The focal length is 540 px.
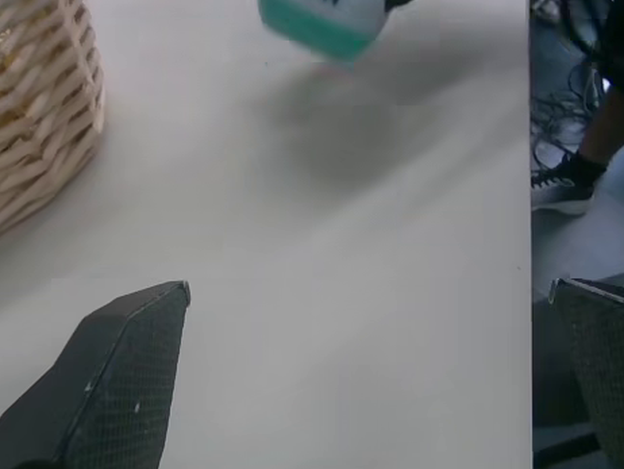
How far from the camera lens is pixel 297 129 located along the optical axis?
0.879 ft

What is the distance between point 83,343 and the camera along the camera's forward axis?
0.229ft

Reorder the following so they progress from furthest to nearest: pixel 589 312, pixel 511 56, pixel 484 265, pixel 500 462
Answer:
1. pixel 511 56
2. pixel 484 265
3. pixel 500 462
4. pixel 589 312

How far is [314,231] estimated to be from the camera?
22.2cm

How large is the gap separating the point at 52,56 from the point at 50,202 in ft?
0.195

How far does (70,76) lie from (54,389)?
173 millimetres

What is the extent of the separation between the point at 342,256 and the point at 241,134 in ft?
0.285

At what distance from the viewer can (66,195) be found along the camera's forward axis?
0.732 feet

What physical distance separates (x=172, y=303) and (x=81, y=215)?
143 millimetres

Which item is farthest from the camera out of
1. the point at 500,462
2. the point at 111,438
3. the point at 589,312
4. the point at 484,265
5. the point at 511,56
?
the point at 511,56

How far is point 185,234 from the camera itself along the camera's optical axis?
0.215 meters

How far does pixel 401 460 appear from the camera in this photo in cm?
15.7

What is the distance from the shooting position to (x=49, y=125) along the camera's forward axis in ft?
0.645

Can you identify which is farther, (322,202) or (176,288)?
(322,202)

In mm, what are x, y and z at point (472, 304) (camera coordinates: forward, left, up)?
(204, -61, -27)

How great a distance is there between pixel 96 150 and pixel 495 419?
19.8 cm

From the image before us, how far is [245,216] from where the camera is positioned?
22.4 centimetres

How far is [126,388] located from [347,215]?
16.9 cm

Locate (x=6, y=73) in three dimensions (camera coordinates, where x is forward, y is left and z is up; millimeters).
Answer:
(172, 98, 52)

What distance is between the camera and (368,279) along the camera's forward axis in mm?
207

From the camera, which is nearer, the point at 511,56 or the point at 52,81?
the point at 52,81

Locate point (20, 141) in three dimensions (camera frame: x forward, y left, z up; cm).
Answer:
(18.9, 10.3, 3.3)

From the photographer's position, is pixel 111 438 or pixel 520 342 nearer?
pixel 111 438
